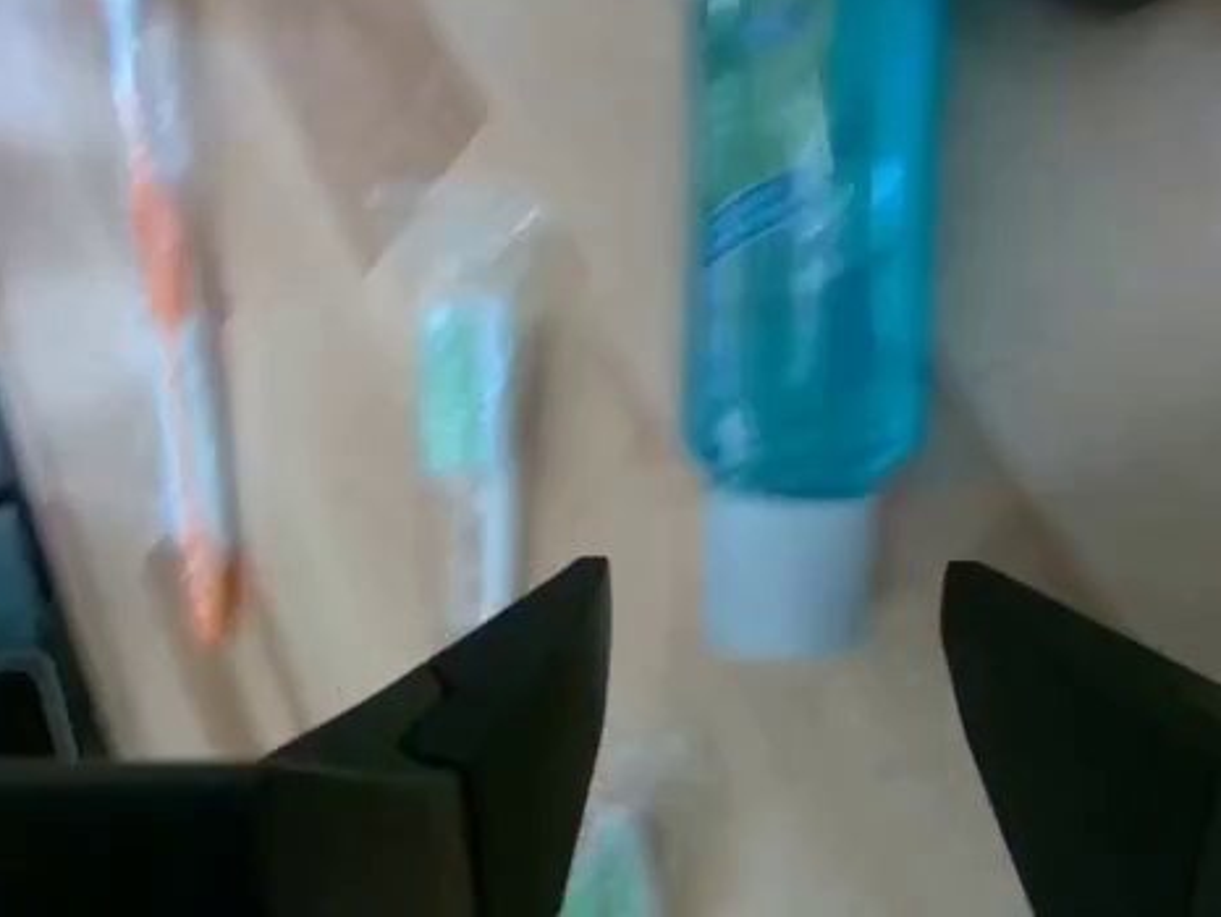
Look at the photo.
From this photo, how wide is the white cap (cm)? 2.0
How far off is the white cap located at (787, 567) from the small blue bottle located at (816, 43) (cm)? 5.8
